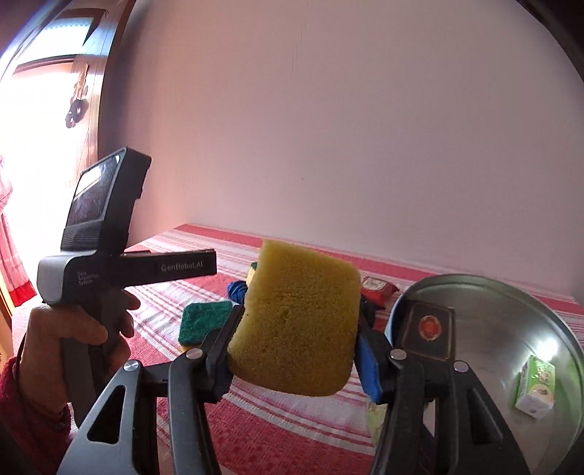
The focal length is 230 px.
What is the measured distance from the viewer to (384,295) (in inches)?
9.81

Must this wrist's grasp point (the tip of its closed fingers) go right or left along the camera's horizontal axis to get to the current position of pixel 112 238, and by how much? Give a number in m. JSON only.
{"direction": "left", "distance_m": 0.103}

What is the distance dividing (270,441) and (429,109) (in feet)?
1.704

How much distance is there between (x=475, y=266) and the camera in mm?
371

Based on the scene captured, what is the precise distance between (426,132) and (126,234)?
46.2cm

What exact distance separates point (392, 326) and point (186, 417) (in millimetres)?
157

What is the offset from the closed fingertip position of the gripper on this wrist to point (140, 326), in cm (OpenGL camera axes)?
(-18.1, -5.3, -8.7)

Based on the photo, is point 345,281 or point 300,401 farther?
point 300,401

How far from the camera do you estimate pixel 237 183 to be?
0.492 metres

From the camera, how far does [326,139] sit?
39.1 centimetres

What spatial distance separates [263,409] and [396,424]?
13.7 centimetres

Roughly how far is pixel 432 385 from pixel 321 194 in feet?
1.340

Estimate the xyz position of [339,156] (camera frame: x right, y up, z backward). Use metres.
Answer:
(0.093, 0.181, -0.395)

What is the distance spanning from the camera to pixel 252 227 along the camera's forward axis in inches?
20.43

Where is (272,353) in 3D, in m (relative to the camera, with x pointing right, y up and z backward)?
(-0.008, -0.042, -0.087)

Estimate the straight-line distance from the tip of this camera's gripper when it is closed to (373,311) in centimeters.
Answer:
11.5

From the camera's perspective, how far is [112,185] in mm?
101

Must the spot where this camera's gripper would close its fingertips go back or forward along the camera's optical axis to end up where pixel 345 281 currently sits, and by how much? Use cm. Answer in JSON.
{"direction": "back", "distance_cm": 2.4}

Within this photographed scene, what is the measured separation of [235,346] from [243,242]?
0.393m

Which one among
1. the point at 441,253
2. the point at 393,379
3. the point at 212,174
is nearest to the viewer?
the point at 393,379

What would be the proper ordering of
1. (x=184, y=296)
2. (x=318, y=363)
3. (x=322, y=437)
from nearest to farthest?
(x=318, y=363) → (x=322, y=437) → (x=184, y=296)

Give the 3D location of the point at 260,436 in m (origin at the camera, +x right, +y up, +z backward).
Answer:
(-0.022, -0.134, -0.124)

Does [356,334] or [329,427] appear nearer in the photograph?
[356,334]

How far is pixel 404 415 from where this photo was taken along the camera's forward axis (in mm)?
47

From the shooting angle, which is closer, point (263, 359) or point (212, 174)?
point (263, 359)

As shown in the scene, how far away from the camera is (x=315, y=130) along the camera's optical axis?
391 mm

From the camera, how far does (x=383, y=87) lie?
31.5 centimetres
